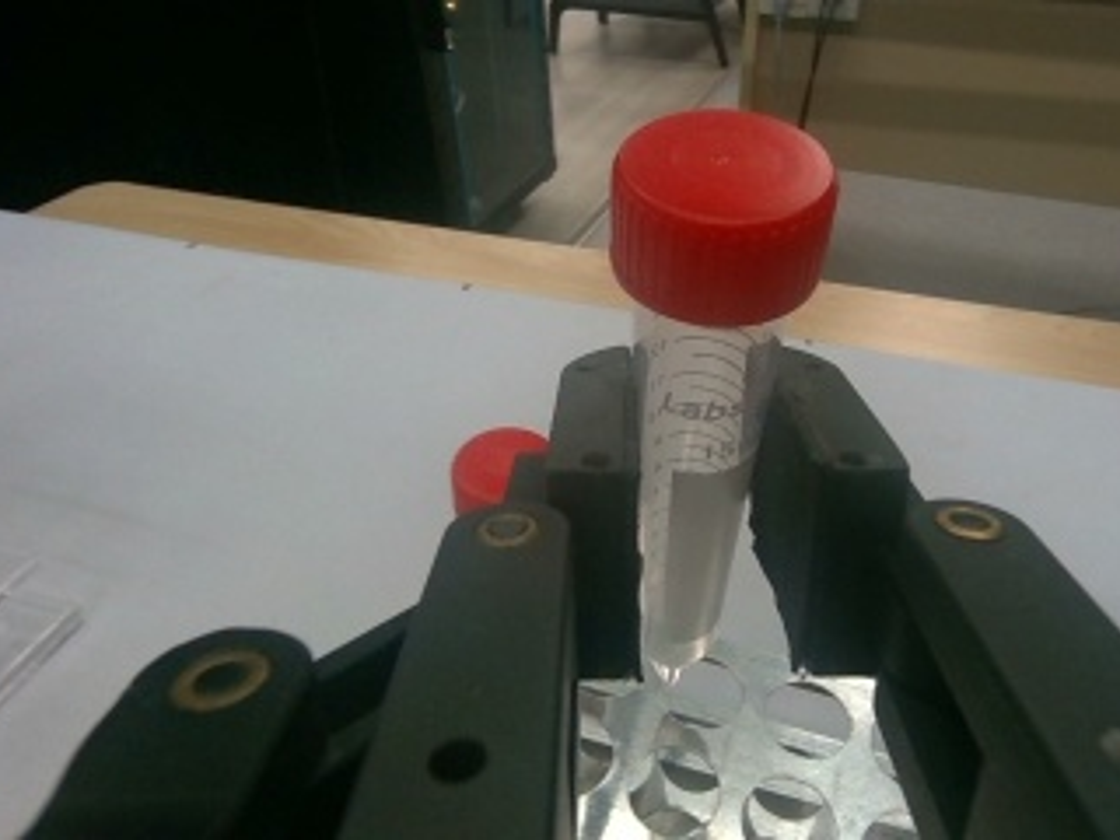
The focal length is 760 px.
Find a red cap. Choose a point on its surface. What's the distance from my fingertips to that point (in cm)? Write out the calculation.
Where the fingertips would meet: at (699, 464), depth ≈ 11.2 cm
Red cap: at (726, 176), depth ≈ 6.2 cm
Forward = object depth - fingertip depth = 6.2 - 11.2 = -5.0 cm
Right of the fingertips ≈ -0.2 cm
Down from the fingertips ≈ -2.6 cm
Total distance = √(forward² + right² + down²) = √((-5.0)² + (-0.2)² + (-2.6)²) = 5.6 cm
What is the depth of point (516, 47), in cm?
180.1
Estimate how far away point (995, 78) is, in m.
1.315
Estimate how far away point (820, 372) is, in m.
0.093
